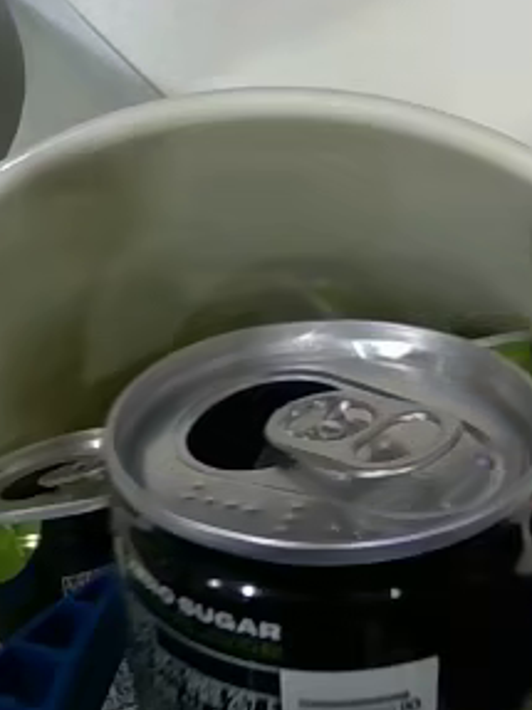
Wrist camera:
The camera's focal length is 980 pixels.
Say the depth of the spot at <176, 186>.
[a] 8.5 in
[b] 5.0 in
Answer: [a]
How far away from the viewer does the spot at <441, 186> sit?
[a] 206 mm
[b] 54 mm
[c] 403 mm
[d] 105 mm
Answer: [a]
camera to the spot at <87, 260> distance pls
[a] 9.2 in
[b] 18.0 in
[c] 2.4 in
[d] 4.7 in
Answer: [a]
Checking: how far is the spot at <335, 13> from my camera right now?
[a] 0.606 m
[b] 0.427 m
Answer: [b]
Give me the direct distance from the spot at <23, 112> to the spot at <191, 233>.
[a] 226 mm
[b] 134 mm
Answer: [a]
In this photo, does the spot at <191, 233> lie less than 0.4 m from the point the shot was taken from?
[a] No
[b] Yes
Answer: [b]
